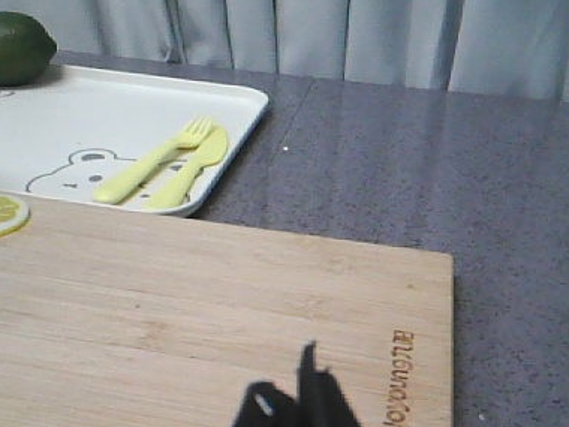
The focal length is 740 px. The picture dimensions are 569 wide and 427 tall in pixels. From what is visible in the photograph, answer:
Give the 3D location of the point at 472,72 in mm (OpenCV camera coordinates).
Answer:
(189, -141, 749)

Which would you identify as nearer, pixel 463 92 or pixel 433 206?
pixel 433 206

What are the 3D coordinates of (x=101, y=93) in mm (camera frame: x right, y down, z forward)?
(-172, -112, 694)

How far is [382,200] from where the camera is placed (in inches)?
21.05

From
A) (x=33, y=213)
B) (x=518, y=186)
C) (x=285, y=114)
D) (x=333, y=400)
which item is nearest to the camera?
(x=333, y=400)

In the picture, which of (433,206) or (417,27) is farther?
(417,27)

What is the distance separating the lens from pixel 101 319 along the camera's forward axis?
1.187 feet

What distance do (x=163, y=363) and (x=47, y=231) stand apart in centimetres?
14.4

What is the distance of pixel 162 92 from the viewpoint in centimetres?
70.5

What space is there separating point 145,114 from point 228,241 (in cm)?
25.9

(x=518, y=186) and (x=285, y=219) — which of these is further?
(x=518, y=186)

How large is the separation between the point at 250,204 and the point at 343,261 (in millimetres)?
116

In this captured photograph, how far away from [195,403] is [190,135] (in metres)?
0.320

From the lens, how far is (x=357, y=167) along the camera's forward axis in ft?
1.915

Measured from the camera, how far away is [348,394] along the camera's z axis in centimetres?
32.1

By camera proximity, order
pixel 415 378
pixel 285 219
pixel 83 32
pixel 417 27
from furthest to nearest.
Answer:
pixel 83 32, pixel 417 27, pixel 285 219, pixel 415 378

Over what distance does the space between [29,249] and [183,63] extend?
0.431 m

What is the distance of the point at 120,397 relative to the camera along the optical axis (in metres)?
0.313

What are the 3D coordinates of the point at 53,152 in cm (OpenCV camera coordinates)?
(-17.9, -4.7, 57.2)

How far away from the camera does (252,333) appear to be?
14.07 inches

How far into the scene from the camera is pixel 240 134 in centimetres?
60.1

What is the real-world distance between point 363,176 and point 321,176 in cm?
3.3

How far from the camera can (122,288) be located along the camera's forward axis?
0.387 m
